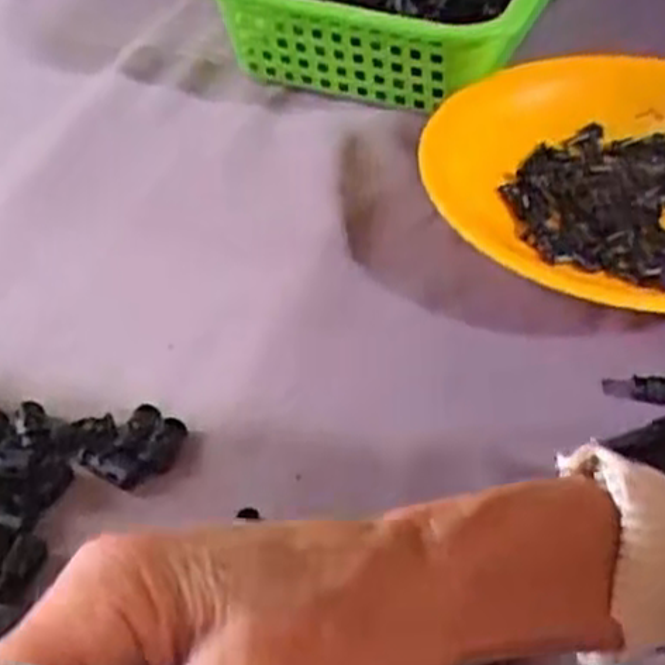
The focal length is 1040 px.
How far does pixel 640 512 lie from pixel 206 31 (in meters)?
0.569

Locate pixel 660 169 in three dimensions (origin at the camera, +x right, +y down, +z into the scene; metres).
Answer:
(0.197, -0.098, 0.616)

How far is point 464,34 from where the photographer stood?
61.1 centimetres

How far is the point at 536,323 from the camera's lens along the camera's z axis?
1.768 feet

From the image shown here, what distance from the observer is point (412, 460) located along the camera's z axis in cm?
46.8

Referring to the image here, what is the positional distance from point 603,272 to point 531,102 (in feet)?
0.492

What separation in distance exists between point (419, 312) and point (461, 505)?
0.288 meters

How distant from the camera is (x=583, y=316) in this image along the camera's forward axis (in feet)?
1.743

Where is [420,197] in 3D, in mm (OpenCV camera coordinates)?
(51, -78, 601)

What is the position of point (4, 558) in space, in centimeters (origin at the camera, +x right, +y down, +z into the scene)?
(-13.0, 9.0, 42.1)

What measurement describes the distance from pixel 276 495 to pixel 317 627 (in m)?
0.247

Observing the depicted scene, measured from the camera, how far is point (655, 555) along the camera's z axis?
0.874 feet

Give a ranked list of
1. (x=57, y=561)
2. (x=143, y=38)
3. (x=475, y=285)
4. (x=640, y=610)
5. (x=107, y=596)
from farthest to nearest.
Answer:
(x=143, y=38) > (x=475, y=285) > (x=57, y=561) > (x=640, y=610) > (x=107, y=596)

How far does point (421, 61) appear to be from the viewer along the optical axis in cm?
64.2

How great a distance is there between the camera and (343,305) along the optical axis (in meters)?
0.545

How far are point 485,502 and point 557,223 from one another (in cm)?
35.5

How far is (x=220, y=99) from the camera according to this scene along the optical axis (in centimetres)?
69.1

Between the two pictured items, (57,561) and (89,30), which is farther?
(89,30)

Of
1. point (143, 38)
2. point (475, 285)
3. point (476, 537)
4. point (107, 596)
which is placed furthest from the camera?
point (143, 38)

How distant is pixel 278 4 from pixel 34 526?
0.361 metres

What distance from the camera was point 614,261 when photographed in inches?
22.09

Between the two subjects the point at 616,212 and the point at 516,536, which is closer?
the point at 516,536
